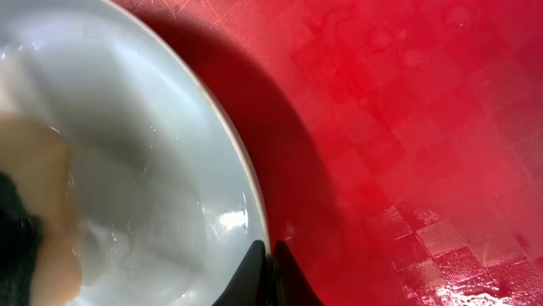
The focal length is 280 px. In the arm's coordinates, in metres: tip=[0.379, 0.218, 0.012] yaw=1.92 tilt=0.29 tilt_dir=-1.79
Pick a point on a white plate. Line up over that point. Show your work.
White plate: pixel (95, 76)
Spot straight below the gripper: (279, 226)
Gap right in the image: about -0.075 m
Gap up in the image: about 0.058 m
Image right, in the arm's axes = (cos(yaw), sin(yaw)) = (cos(1.92), sin(1.92)) = (-0.342, 0.940)
Image up, in the arm's axes = (-sin(yaw), cos(yaw)) = (-0.940, -0.342)
Move = gap right * image right + gap up * image up = -0.075 * (-0.342, 0.940) + 0.058 * (-0.940, -0.342) = (-0.029, -0.090) m
New position = tip + move = (0.379, 0.218) + (-0.029, -0.090) = (0.350, 0.128) m
Distance to move = sqrt((-0.029)^2 + (-0.090)^2) = 0.095 m
Lined up before moving (within 0.02 m)? 0.095 >= 0.02, so no
